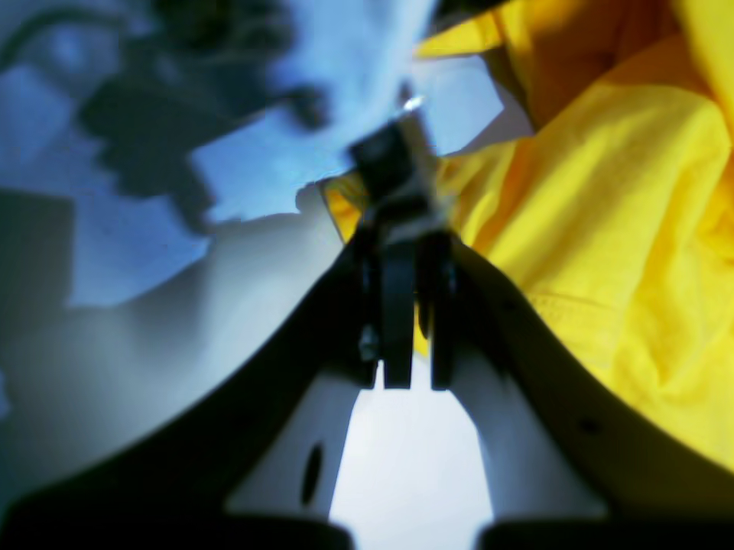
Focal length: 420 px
Between the table at (397, 459) and the surface at (87, 194), the lens is nearest to the surface at (87, 194).
Between the surface at (47, 124) and the surface at (544, 30), the lens is nearest to the surface at (47, 124).
Along the camera's viewing axis, the surface at (254, 344) is 5.6 inches out.
The distance between the lens and the surface at (111, 358) is 5.1 inches.
The surface at (268, 163) is at a depth of 5.3 inches.
The surface at (248, 247) has a depth from the camera of 5.4 inches.
